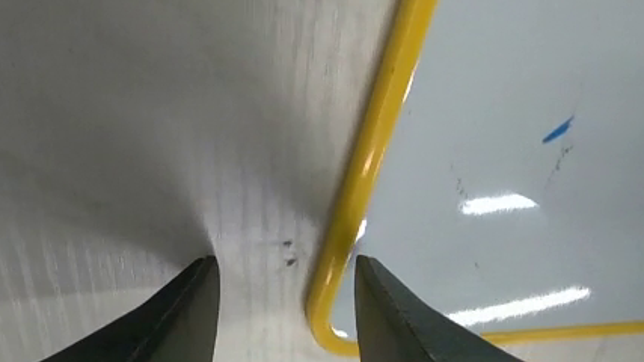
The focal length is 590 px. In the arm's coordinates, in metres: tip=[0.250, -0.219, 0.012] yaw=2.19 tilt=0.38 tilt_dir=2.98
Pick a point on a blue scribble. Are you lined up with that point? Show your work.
Blue scribble: at (560, 130)
Going straight down, the gripper lands at: (253, 256)
Offset right in the image: about 0.082 m
Offset up in the image: about 0.027 m
Image right, in the arm's axes = (cos(yaw), sin(yaw)) = (cos(2.19), sin(2.19)) = (-0.580, 0.814)
Image up, in the arm's axes = (-sin(yaw), cos(yaw)) = (-0.814, -0.580)
Move = offset right * image right + offset up * image up = 0.082 * (-0.580, 0.814) + 0.027 * (-0.814, -0.580) = (-0.070, 0.051) m
Target = tip + move = (0.250, -0.219) + (-0.070, 0.051) = (0.180, -0.168) m
Length of the move = sqrt((-0.070)^2 + 0.051^2) = 0.087 m
Lined up (within 0.02 m)? 0.087 >= 0.02, so no
